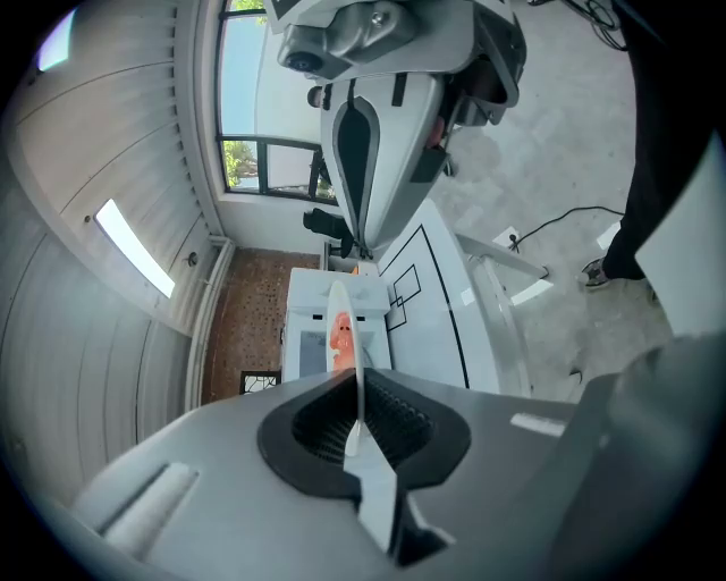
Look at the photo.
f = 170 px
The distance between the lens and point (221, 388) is 2.04 m.
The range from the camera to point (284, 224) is 2.94 m.
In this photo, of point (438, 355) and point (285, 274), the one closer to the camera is point (438, 355).
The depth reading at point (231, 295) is 2.77 m.
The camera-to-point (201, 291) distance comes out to 2.35 m.
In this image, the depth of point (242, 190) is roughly 2.52 m.
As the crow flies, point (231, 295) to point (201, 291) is 0.57 m.
